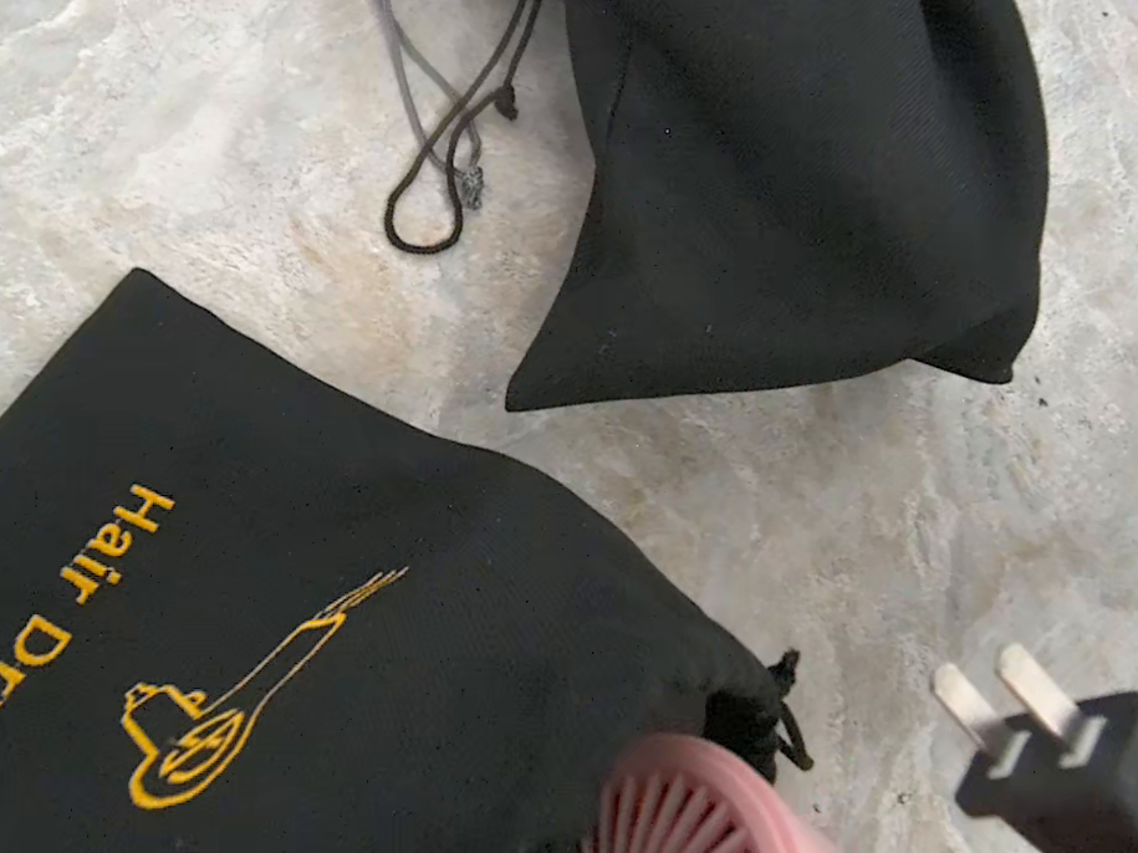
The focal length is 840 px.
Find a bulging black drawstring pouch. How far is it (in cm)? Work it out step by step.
Position in the image: (797, 31)
Opposite edges: (578, 93), (1045, 131)
Apparent size = sqrt((1045 - 578)**2 + (131 - 93)**2) = 469 px
Real size ~ 14.7 cm
Depth = focal length * real size / apparent size = 840 * 14.7 / 469 = 26.3 cm
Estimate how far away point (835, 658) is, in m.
0.30
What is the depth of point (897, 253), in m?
0.24
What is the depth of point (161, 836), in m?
0.19
